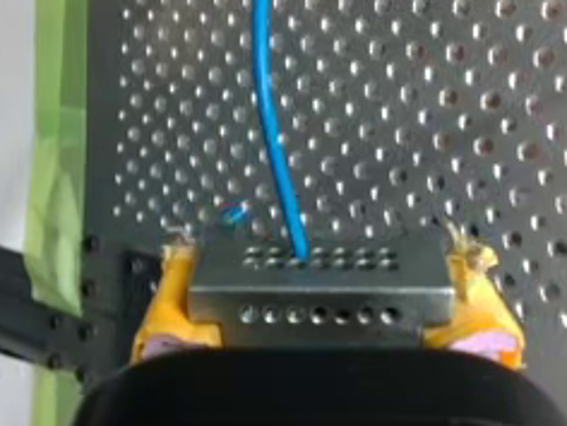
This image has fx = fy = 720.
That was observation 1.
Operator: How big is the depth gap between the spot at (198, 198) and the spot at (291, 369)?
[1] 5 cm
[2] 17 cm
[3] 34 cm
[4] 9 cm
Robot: [3] 34 cm
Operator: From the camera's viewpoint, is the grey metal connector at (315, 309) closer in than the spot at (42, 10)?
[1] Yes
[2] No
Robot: [1] Yes
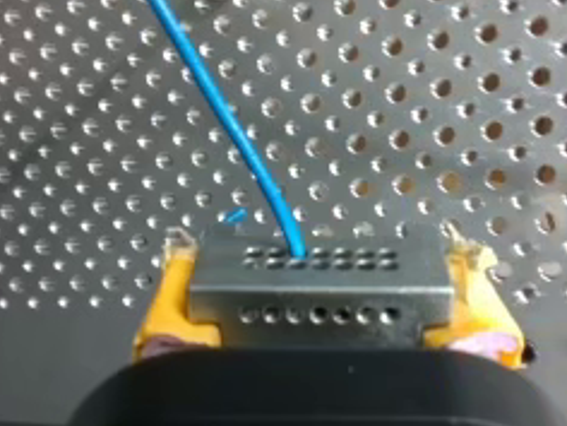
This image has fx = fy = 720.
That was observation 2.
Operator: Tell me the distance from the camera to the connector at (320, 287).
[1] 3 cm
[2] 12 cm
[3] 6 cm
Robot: [2] 12 cm
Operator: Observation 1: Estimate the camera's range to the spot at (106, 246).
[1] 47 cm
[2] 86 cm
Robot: [1] 47 cm
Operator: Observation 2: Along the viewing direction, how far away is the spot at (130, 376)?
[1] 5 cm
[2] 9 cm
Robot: [2] 9 cm
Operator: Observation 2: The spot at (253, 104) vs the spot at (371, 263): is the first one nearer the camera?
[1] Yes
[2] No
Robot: [2] No
